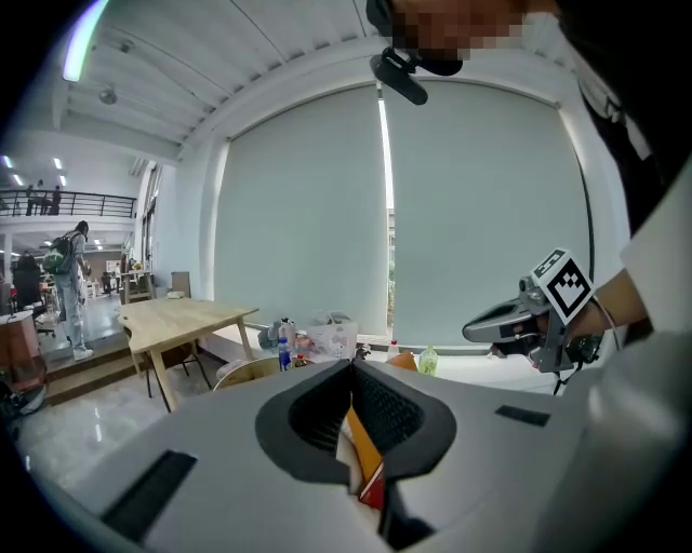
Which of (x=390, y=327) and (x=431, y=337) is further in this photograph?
(x=390, y=327)

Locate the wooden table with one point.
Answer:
(178, 318)

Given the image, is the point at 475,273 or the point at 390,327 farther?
the point at 390,327

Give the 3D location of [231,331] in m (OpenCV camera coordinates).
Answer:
(-1.171, 0.547, 1.402)

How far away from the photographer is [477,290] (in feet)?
2.804

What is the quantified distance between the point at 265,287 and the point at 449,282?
1384mm

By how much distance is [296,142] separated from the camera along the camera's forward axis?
1.109 metres

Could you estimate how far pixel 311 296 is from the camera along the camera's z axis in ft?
3.916

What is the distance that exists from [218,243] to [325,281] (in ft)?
4.309

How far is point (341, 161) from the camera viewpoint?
1.029m

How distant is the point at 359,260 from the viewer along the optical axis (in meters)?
1.073

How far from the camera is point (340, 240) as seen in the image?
1093mm

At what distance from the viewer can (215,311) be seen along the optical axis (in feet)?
3.075

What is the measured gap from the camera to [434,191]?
0.875m

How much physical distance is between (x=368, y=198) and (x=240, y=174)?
1.348m

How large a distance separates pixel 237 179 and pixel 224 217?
411mm

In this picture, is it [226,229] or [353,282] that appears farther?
[226,229]

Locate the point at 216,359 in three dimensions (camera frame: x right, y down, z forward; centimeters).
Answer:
(-145.8, 91.5, 141.3)
